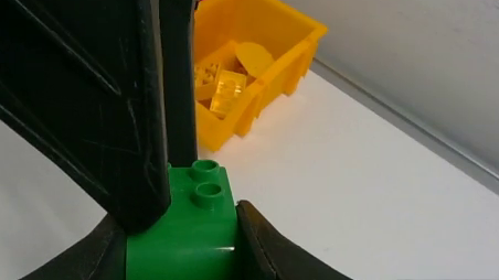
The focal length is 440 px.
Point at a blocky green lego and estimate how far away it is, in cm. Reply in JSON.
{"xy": [181, 264], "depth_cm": 11.8}
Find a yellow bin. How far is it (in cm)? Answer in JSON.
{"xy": [241, 14], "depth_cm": 50.9}
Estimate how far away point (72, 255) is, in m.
0.097
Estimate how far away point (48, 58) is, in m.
0.108
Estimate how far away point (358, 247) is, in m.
0.381
